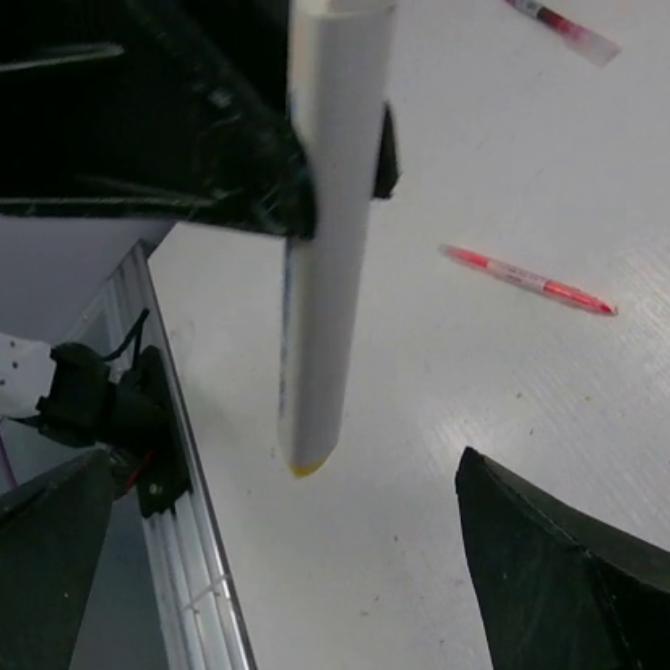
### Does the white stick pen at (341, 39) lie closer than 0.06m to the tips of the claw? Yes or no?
No.

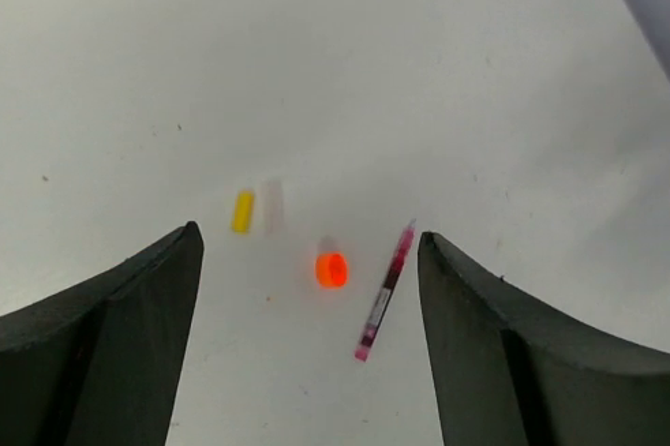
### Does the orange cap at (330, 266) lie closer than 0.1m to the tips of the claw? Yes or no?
No.

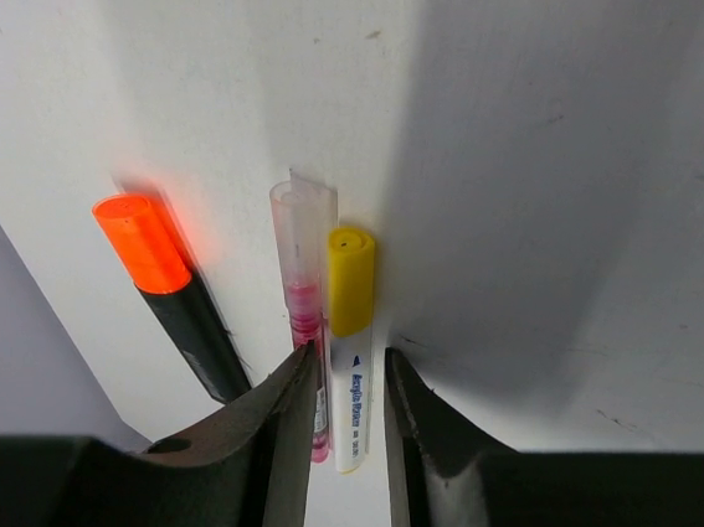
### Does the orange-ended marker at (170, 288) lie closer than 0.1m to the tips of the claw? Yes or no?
Yes.

